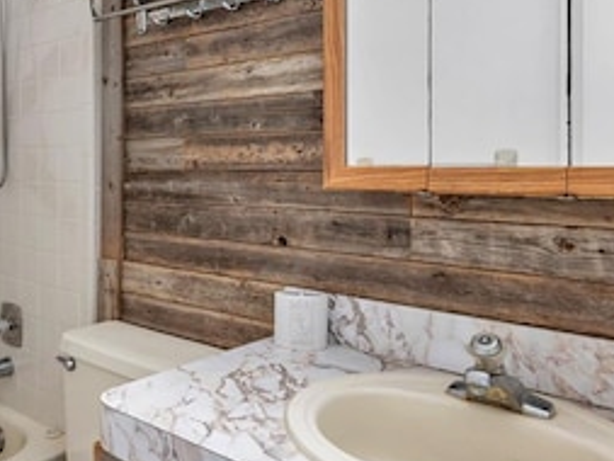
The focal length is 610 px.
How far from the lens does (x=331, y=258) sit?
134 centimetres

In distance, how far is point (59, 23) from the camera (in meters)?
1.67

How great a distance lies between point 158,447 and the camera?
0.88 metres

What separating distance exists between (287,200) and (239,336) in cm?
35

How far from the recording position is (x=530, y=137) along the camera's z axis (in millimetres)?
1081

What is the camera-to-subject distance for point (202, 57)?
1.45 metres

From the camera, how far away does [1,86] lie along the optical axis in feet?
5.96

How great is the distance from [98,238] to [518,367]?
43.9 inches

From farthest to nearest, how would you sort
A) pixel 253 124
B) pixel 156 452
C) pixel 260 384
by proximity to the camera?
pixel 253 124 → pixel 260 384 → pixel 156 452

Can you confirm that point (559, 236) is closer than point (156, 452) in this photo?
No

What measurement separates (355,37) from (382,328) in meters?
0.57

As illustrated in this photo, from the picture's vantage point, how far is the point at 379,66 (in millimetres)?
1202

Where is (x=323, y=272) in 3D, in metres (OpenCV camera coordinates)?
(0.02, 0.08, 1.35)

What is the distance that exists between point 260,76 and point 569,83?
62 centimetres

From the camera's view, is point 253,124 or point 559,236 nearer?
point 559,236

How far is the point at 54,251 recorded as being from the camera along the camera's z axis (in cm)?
177

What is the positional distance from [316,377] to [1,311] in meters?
1.32

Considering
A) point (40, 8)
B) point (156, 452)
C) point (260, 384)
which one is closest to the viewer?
point (156, 452)

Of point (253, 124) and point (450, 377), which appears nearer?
point (450, 377)

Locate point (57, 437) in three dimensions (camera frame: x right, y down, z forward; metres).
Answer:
(-0.75, 0.61, 1.75)

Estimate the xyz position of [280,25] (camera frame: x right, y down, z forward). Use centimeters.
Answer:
(-7, -46, 133)

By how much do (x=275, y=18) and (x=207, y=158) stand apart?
14.8 inches

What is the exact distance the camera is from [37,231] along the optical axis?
5.97 ft
